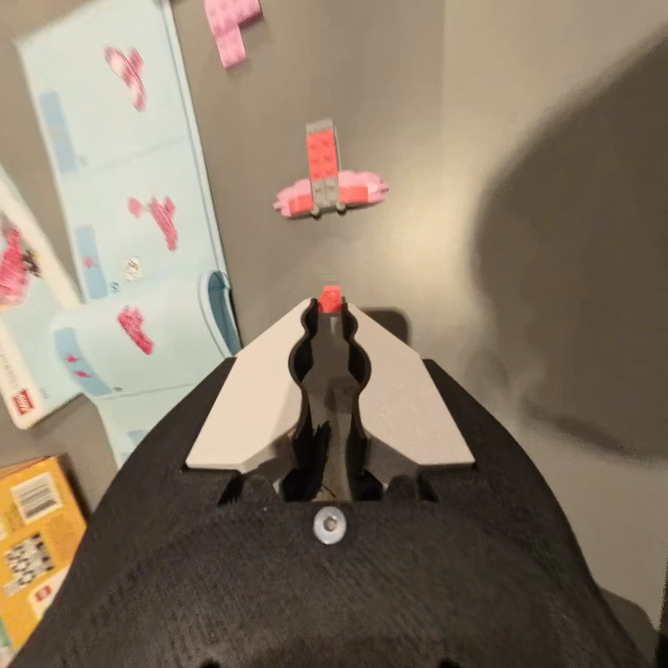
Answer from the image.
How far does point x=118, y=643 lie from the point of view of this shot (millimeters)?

~38 mm

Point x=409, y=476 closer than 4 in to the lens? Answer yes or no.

Yes

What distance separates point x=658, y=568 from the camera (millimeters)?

~169 mm

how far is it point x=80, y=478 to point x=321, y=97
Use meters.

~0.368 m

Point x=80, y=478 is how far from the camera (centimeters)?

~25.9 cm

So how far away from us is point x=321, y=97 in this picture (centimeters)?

~16.6 cm

